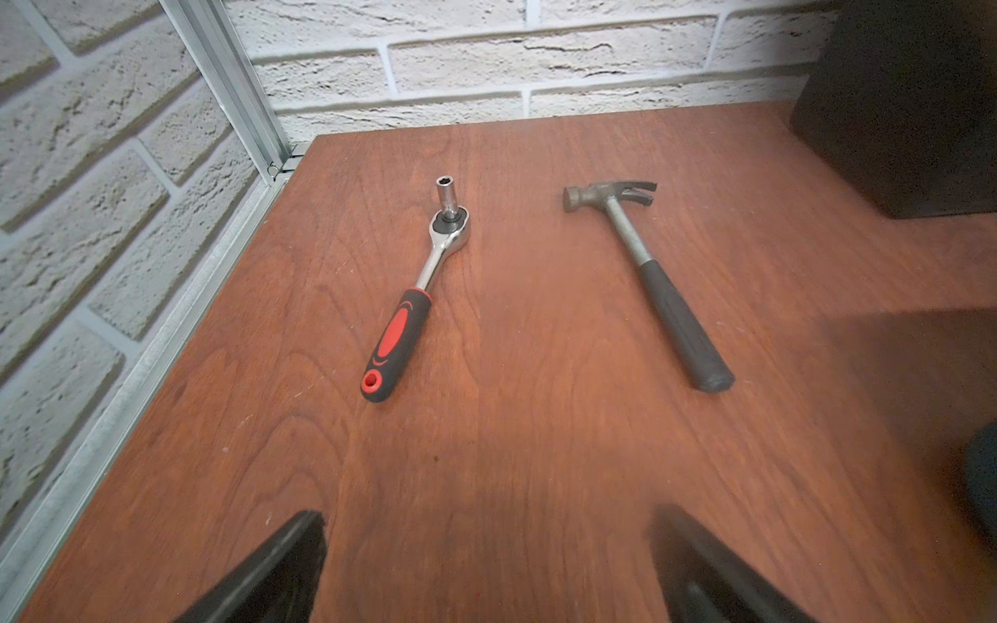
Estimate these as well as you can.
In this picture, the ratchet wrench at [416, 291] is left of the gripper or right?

left

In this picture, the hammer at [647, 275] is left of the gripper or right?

right

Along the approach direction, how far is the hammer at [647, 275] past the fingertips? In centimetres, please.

14.1 cm

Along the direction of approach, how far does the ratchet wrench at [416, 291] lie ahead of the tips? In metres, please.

0.137 m

